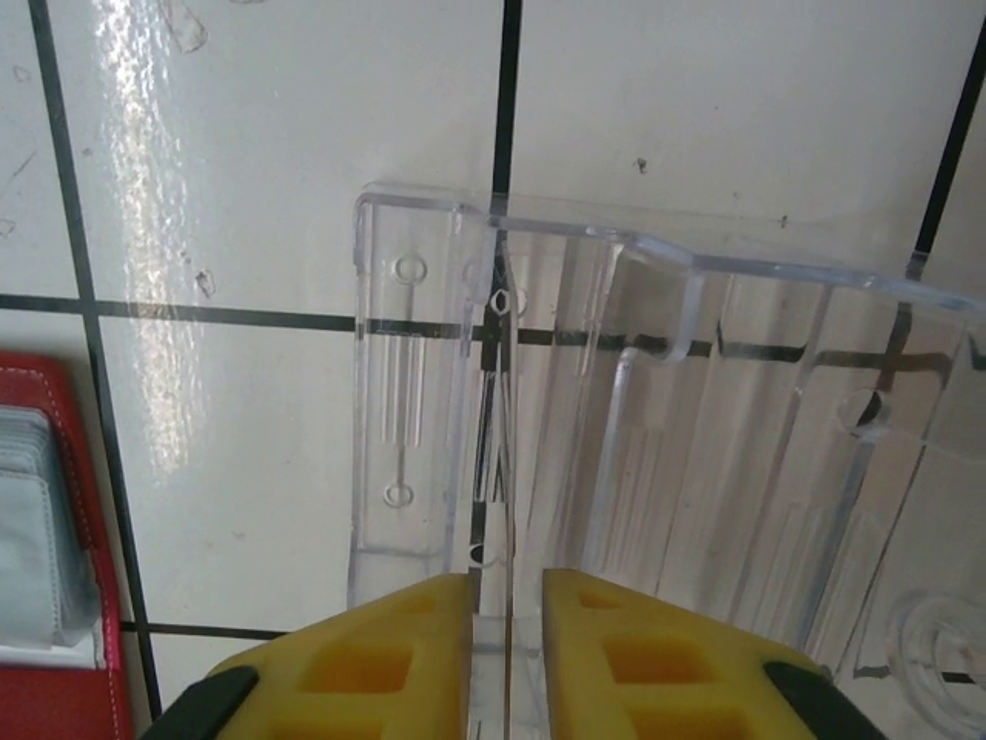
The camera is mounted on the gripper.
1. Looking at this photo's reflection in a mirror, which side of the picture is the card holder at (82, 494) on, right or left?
Right.
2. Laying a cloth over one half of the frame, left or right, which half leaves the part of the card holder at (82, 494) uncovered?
Right.
